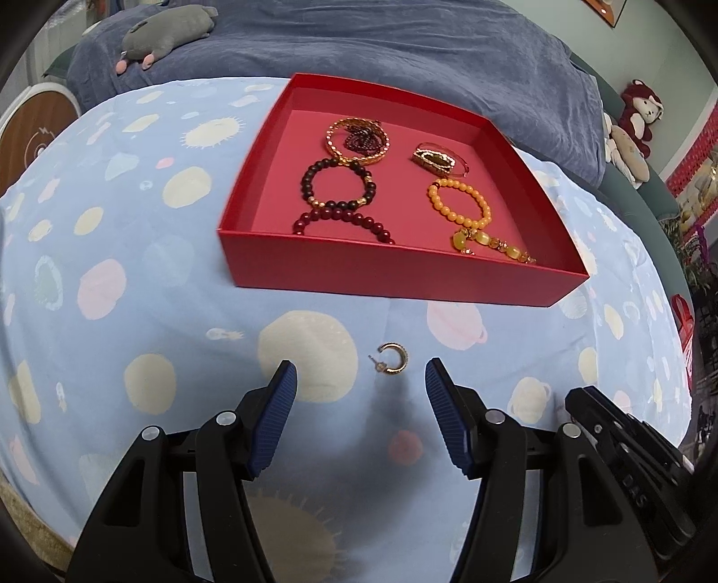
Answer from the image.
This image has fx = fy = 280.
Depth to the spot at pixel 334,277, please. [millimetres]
144 millimetres

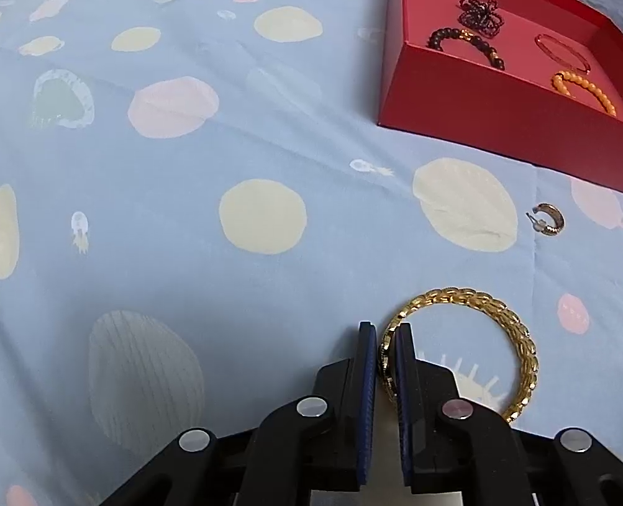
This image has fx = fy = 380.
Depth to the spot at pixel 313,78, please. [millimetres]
192 millimetres

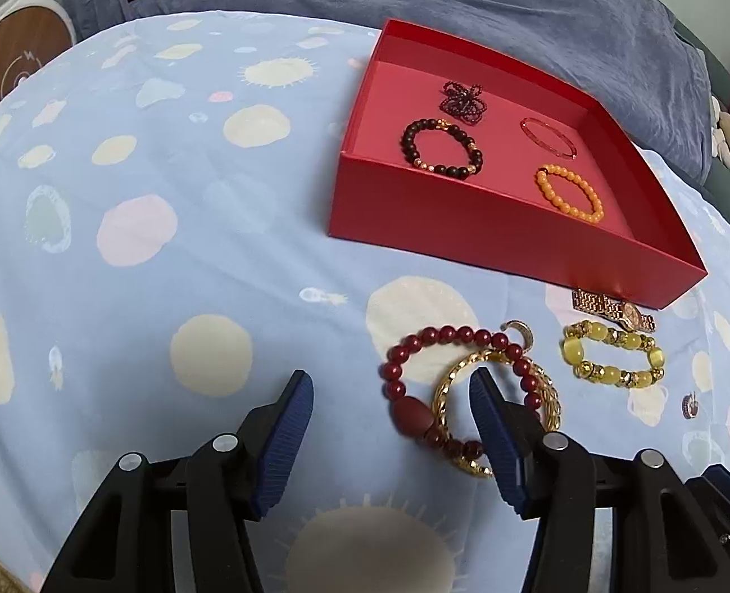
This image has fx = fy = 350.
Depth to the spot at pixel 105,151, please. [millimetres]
167 millimetres

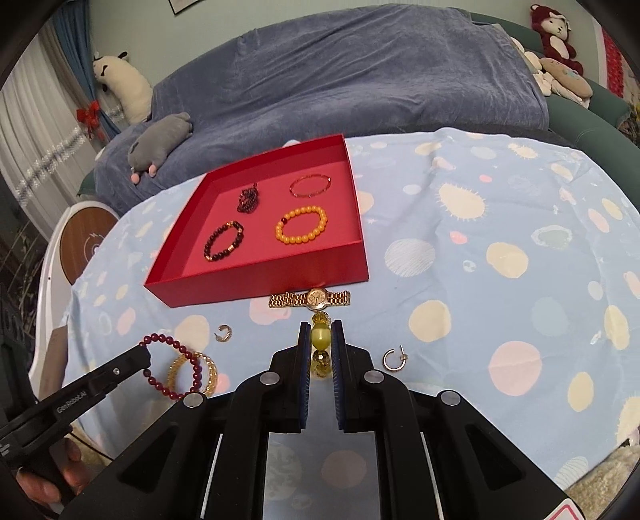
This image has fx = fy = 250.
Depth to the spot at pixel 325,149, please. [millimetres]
354 millimetres

